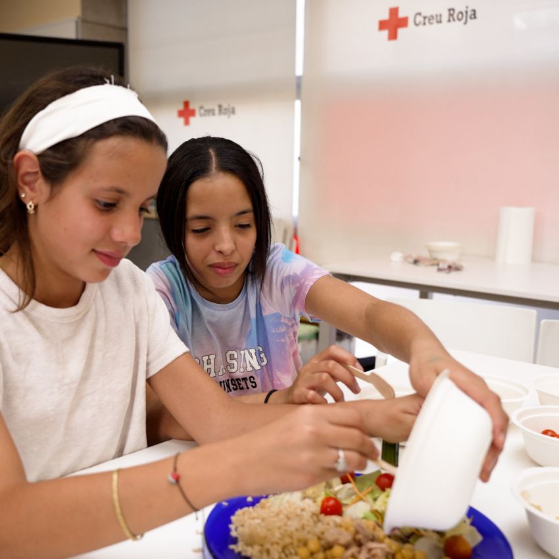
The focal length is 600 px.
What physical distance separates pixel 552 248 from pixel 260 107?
2303mm

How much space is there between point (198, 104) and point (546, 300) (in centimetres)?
344

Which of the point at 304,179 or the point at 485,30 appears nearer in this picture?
the point at 485,30

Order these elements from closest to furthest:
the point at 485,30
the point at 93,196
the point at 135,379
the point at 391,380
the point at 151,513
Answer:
the point at 151,513, the point at 93,196, the point at 135,379, the point at 391,380, the point at 485,30

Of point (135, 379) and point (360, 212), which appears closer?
point (135, 379)

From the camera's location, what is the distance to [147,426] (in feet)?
4.02

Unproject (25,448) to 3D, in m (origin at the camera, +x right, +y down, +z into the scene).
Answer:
(-0.41, 0.27, 0.97)

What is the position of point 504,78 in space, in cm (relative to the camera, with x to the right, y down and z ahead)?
(122, -109, 326)

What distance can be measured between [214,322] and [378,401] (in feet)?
2.24

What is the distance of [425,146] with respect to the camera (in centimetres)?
362

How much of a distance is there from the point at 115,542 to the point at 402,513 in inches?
13.1

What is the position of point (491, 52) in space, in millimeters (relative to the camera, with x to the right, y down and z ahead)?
(1162, -1245, 3291)

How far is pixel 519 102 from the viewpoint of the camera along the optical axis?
321 cm

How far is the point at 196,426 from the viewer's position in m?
1.07

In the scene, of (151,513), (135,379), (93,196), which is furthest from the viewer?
(135,379)

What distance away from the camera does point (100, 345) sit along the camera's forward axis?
106 cm

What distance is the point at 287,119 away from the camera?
4.30 m

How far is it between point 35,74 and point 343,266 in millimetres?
2767

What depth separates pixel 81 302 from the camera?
3.35 feet

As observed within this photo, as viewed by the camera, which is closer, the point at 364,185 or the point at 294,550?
the point at 294,550

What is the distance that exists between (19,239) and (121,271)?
10.1 inches

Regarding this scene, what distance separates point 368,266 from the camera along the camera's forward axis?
10.0 feet

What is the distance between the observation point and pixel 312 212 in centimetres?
430
